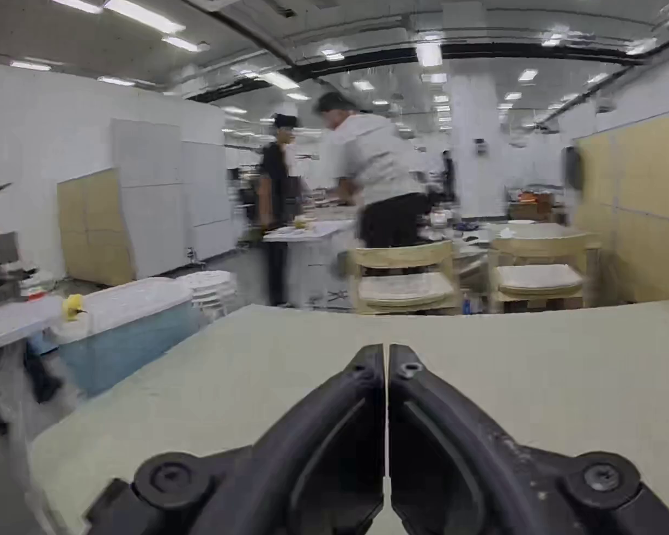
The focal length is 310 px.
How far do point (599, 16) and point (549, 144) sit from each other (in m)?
3.967

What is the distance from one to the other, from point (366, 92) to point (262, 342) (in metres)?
8.326

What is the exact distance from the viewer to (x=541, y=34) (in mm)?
4574

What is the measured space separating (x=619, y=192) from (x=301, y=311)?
2.458 m

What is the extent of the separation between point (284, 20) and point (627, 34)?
904.6cm

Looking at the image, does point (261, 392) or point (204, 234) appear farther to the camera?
point (204, 234)

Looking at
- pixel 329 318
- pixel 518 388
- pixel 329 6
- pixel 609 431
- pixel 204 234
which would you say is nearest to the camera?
pixel 609 431

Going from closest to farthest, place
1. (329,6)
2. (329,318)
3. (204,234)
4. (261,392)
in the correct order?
(261,392), (329,318), (204,234), (329,6)

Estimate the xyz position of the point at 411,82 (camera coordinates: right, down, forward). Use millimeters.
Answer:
(1959, -4991, 7166)

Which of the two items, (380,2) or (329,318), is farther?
(380,2)

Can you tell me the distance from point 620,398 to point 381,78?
8.789 meters

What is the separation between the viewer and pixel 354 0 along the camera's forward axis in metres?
5.043

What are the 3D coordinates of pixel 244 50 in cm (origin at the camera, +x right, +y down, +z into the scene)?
(-270.0, -561.3, 674.1)

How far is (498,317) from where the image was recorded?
3.476ft

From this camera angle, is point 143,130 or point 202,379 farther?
point 143,130

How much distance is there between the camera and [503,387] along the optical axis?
687 millimetres

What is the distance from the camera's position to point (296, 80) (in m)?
6.189

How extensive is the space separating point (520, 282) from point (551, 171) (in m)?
6.761

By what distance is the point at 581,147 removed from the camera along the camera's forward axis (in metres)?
2.268

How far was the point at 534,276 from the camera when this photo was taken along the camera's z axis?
4.866 feet

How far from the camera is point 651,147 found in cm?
112.6

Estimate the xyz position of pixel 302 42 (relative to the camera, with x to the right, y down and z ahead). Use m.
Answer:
(-1.055, -5.542, 6.363)

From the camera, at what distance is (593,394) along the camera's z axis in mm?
545
